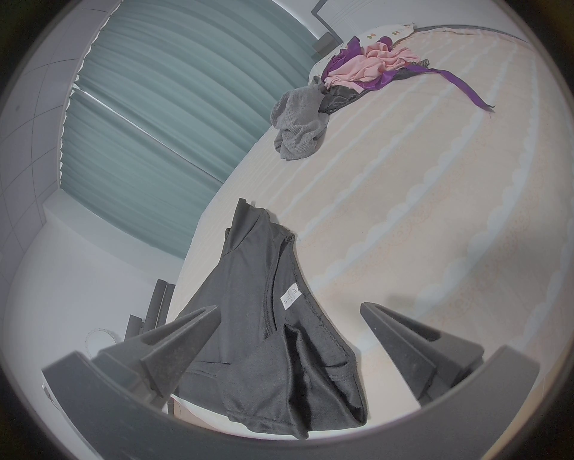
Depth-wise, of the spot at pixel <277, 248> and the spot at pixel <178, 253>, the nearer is the spot at pixel <277, 248>.
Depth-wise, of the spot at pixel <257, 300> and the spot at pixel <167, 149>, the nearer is the spot at pixel <257, 300>.
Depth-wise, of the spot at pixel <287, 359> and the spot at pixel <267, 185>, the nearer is the spot at pixel <287, 359>.
